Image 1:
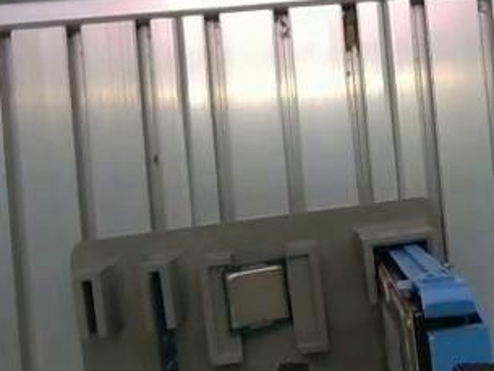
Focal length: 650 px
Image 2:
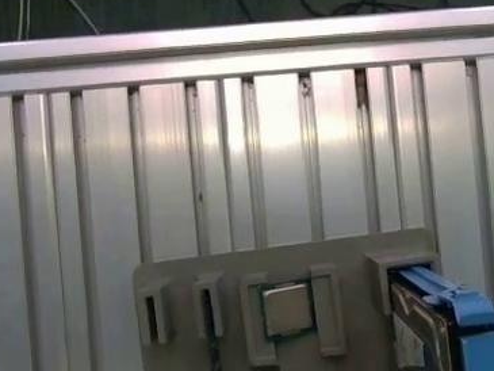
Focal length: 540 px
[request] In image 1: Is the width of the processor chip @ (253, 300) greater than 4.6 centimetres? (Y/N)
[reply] N
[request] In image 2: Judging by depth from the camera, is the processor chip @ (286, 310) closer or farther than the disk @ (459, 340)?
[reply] farther
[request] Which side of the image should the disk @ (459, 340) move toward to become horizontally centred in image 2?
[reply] left
